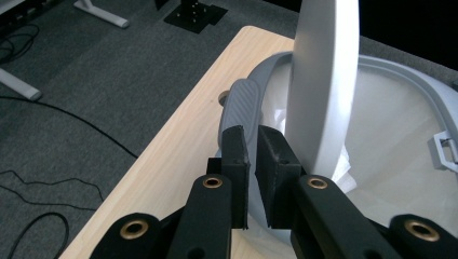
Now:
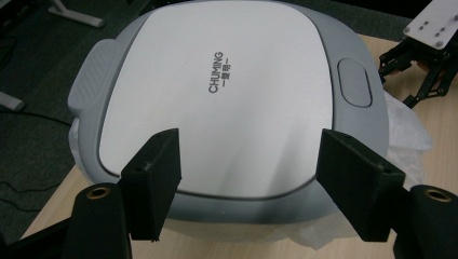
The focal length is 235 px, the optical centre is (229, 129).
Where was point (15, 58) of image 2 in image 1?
[36, 47]
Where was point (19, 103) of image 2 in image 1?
[36, 92]
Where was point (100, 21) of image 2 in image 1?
[125, 21]
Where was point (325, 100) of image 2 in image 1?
out of view
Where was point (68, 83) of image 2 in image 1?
[87, 79]
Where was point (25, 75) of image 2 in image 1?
[44, 64]
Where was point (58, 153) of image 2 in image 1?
[70, 148]
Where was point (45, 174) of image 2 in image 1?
[55, 167]
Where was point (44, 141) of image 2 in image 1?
[57, 134]
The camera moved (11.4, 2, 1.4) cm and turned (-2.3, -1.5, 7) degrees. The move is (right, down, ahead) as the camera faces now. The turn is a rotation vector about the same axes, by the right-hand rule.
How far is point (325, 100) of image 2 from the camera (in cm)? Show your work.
Same point in image 1: out of view, so can't triangulate
Depth ≈ 15.1 cm
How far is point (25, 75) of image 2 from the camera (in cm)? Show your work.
Same point in image 1: (44, 64)
Lens distortion: small
With the camera's turn undone = (44, 64) rotated by (2.3, 1.5, -7) degrees = (45, 78)
Disparity in x = 45 - 25 = 20 px
Pixels from centre = 45 - 229 = -184 px
Depth = (focal length × move right - pixels from centre × move ahead) / disparity = (235 × 11.4 - (-184) × 1.4) / 20 = (2679 - (-257.6)) / 20 = 2936.6 / 20 = 146.8 cm
